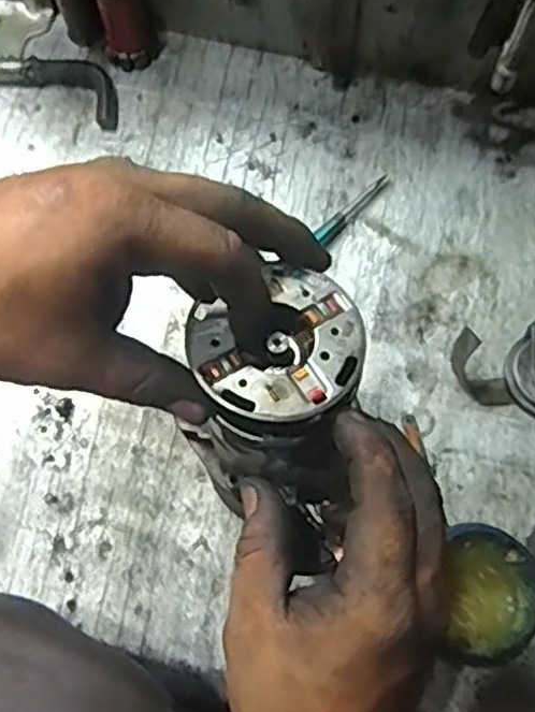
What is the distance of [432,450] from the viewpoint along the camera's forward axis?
60.8cm

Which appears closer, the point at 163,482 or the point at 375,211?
the point at 163,482

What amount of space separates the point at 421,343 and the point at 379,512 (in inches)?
15.04

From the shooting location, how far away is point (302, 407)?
0.30 meters

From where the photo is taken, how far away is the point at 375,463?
28.3 centimetres

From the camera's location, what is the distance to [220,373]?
304mm

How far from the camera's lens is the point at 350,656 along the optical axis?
25.9 centimetres

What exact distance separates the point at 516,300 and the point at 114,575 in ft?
1.35

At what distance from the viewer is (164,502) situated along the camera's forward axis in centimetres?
59.7

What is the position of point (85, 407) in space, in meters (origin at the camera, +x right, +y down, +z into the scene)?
(-0.151, 0.044, 0.615)

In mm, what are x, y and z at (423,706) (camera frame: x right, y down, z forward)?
(120, 270, 550)

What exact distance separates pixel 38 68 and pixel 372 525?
59.0 cm

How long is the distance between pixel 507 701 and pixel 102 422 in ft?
1.28

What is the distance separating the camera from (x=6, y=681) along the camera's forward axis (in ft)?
1.07

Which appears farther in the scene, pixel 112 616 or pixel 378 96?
pixel 378 96

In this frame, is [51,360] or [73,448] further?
[73,448]

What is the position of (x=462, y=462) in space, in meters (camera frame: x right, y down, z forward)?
(0.161, 0.089, 0.603)

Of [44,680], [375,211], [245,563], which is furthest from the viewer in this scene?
[375,211]

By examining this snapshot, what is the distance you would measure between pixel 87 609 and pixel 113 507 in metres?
0.08

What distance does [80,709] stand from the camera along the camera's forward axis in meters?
0.33

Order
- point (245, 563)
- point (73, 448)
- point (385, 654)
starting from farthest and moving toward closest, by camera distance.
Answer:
1. point (73, 448)
2. point (245, 563)
3. point (385, 654)

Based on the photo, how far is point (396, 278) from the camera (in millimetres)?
654

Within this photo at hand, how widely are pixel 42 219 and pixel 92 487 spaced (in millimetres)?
376
